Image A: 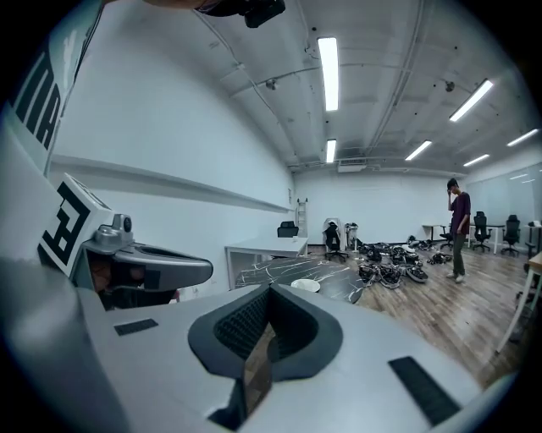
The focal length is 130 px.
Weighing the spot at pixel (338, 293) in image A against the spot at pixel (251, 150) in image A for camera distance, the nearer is the spot at pixel (338, 293) in image A.
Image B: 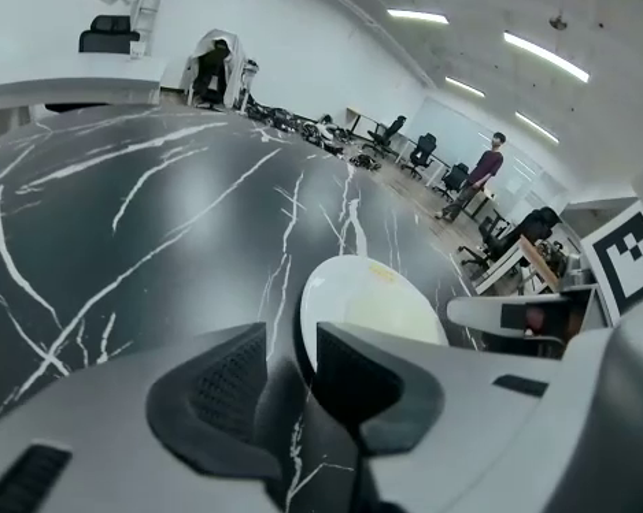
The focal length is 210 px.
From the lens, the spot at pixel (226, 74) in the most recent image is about 1.49 metres away.
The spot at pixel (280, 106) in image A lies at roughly 2.05 metres from the camera.
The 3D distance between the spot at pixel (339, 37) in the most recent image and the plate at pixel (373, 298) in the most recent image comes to 5.51 metres.
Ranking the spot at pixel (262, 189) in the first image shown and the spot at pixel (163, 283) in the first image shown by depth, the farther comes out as the spot at pixel (262, 189) in the first image shown.
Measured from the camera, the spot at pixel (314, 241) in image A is 4.80 metres away.
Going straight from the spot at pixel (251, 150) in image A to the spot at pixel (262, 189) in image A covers 0.77 metres.
